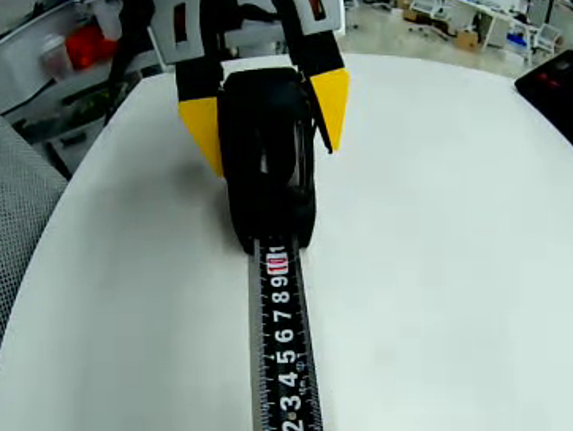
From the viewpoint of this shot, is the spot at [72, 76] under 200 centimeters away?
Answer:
yes
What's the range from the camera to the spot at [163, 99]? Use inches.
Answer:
Roughly 15.4 inches.
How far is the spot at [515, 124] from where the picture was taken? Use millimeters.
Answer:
324 millimeters.
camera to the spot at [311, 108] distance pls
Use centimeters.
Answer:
17.9 centimeters, roughly.
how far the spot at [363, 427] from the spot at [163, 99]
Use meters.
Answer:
I'd say 0.410 meters.
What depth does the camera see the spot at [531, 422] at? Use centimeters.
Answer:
10.5 centimeters or so.
